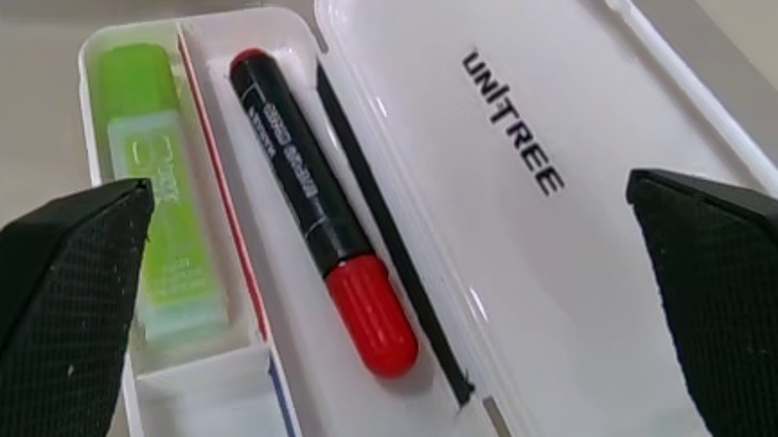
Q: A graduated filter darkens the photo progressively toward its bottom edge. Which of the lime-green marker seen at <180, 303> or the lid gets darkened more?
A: the lime-green marker
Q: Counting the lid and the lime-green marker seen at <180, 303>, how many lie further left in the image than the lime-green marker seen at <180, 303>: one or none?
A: none
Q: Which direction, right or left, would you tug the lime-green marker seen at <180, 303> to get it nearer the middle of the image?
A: right
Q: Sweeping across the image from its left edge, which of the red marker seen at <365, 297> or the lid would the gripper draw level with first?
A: the red marker
